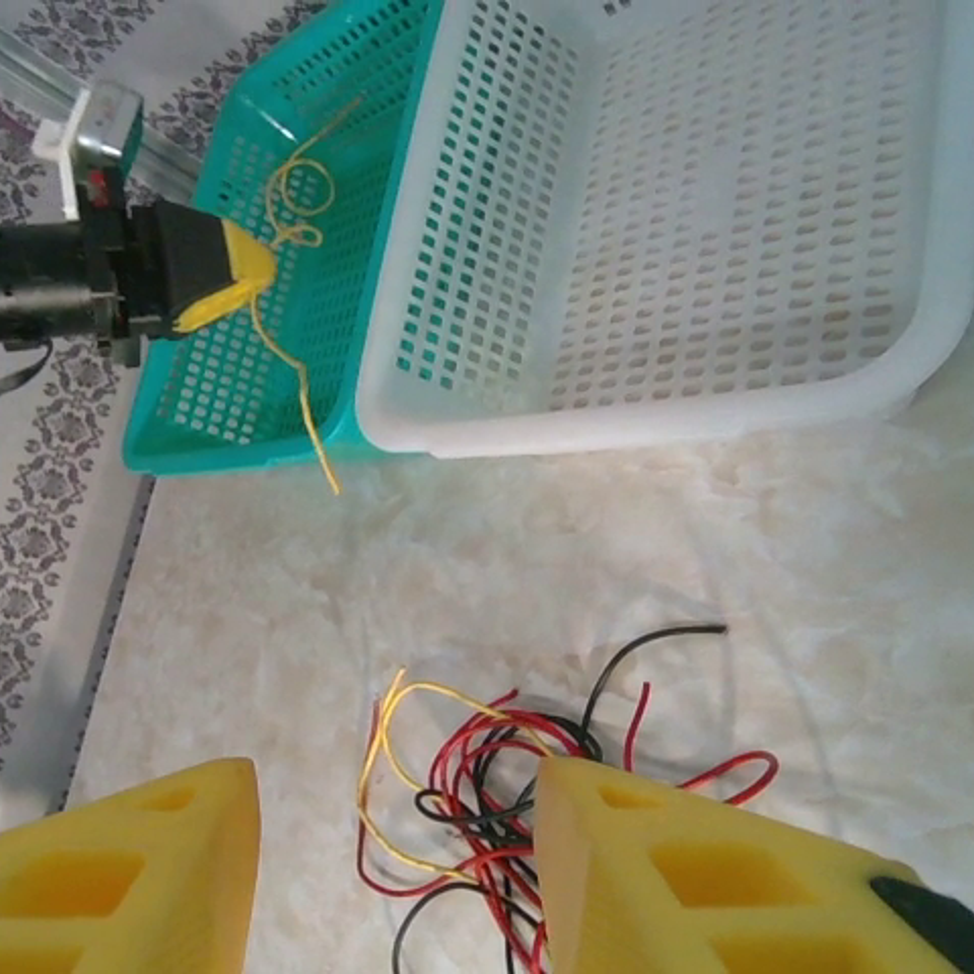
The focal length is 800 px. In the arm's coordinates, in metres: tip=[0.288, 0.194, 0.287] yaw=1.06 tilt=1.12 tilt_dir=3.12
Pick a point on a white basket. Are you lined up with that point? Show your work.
White basket: pixel (686, 218)
Spot straight below the gripper: (960, 857)
Error right in the image ≈ -0.034 m
Error up in the image ≈ 0.309 m
Image right, in the arm's axes = (cos(yaw), sin(yaw)) = (cos(1.06), sin(1.06)) = (0.489, 0.872)
Image up, in the arm's axes = (-sin(yaw), cos(yaw)) = (-0.872, 0.489)
Move = error right × image right + error up × image up = -0.034 × (0.489, 0.872) + 0.309 × (-0.872, 0.489) = (-0.286, 0.121) m
Goal = tip + move = (0.288, 0.194) + (-0.286, 0.121) = (0.002, 0.315) m
Distance to move = √((-0.286)² + 0.121²) = 0.311 m
Lined up (within 0.02 m)? 0.311 ≥ 0.02, so no
